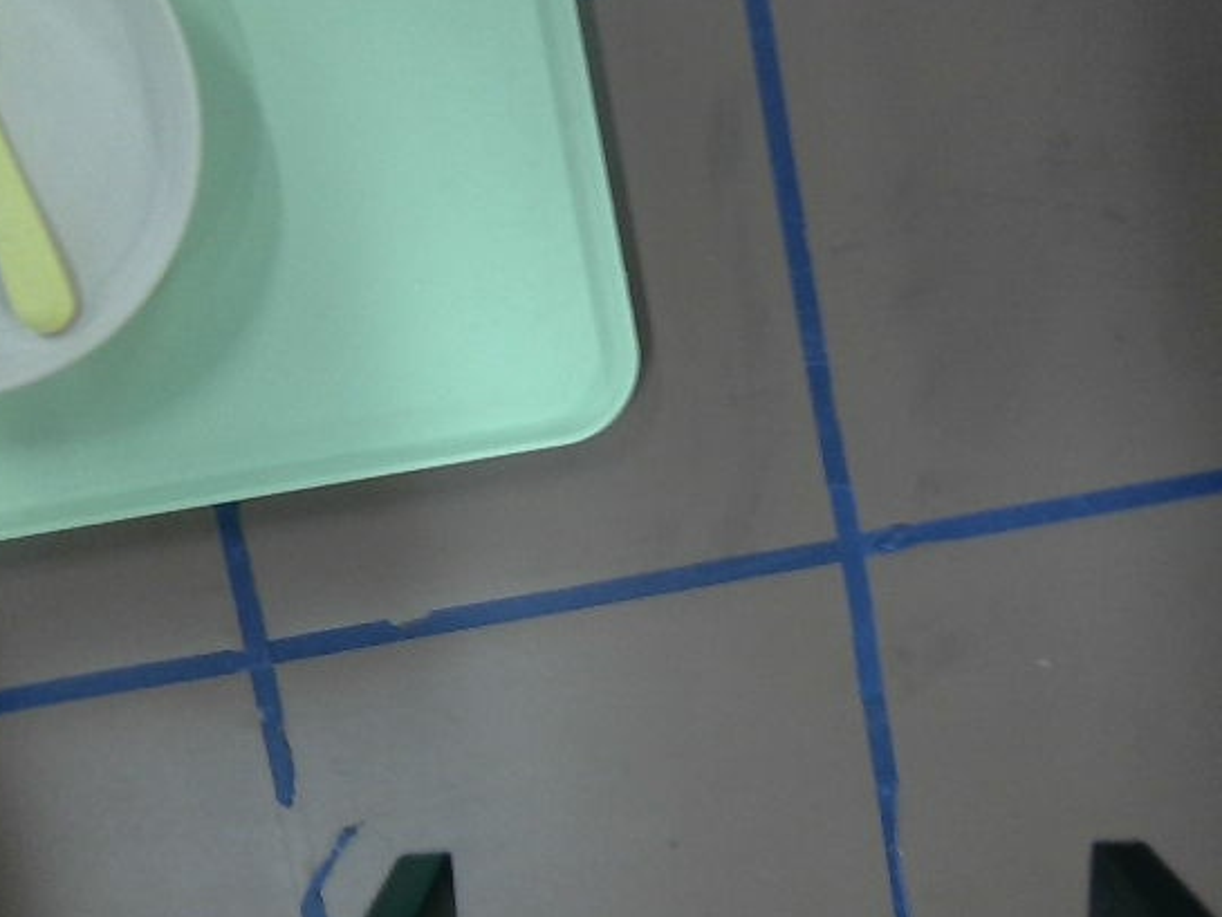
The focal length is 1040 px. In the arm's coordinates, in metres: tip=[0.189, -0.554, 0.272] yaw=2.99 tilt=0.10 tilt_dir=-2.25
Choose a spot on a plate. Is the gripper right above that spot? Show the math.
Plate: pixel (88, 72)
Going straight down, the gripper lands at: (691, 626)
Gap right in the image ≈ -0.224 m
Gap up in the image ≈ 0.222 m
Image right, in the arm's axes = (cos(yaw), sin(yaw)) = (cos(2.99), sin(2.99)) = (-0.989, 0.151)
Image up, in the arm's axes = (-sin(yaw), cos(yaw)) = (-0.151, -0.989)
Move = gap right * image right + gap up * image up = -0.224 * (-0.989, 0.151) + 0.222 * (-0.151, -0.989) = (0.188, -0.253) m
New position = tip + move = (0.189, -0.554) + (0.188, -0.253) = (0.377, -0.807) m
Length of the move = sqrt(0.188^2 + (-0.253)^2) = 0.315 m
Lined up (within 0.02 m)? 0.315 >= 0.02, so no
